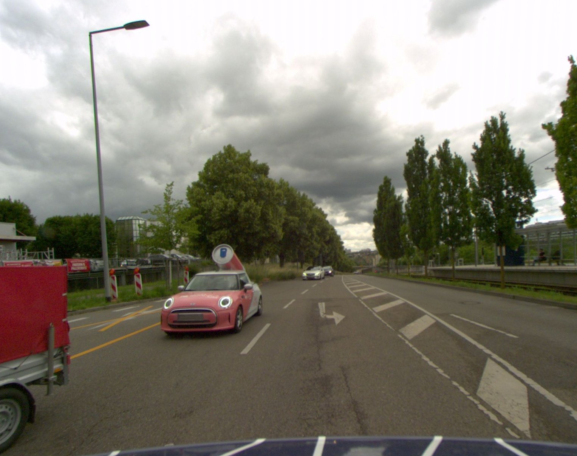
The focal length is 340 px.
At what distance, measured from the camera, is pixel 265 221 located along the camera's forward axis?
29656 millimetres

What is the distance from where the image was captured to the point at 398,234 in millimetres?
36106

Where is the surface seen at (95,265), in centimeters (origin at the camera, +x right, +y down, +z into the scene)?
(-1472, 305, 2815)

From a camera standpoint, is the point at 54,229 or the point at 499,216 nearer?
the point at 499,216

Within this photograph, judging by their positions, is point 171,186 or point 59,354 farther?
point 171,186

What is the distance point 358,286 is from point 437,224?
6565 millimetres

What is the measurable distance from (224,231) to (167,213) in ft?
21.2

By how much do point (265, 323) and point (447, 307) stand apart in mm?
6275

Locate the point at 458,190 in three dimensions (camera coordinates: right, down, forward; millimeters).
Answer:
(10461, -2259, 20340)

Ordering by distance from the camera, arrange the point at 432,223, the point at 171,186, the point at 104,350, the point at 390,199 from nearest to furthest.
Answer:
the point at 104,350 < the point at 171,186 < the point at 432,223 < the point at 390,199

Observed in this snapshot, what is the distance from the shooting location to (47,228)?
73429 millimetres

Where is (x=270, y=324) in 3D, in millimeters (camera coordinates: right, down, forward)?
(-445, 2678, 9367)

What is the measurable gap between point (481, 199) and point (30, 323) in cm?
1661

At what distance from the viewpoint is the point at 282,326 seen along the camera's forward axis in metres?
9.05

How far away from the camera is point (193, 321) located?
23.6ft

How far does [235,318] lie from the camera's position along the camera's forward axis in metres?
7.54

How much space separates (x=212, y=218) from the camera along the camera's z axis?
2642cm

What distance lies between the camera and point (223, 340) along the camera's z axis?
765 cm

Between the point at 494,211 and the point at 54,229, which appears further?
the point at 54,229

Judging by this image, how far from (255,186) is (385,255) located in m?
20.3

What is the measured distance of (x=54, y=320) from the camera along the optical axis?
390 cm

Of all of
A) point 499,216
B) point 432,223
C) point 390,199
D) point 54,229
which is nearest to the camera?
point 499,216

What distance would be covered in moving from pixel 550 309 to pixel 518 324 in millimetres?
3026
